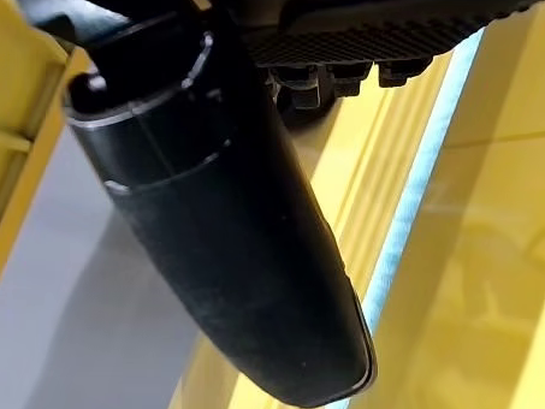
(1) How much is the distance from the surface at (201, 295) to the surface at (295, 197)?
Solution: about 24 millimeters
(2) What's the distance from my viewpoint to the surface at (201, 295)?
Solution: about 67 millimeters
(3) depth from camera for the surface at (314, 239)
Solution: about 68 millimeters
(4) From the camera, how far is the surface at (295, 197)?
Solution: about 63 millimeters
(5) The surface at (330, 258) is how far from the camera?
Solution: about 72 millimeters
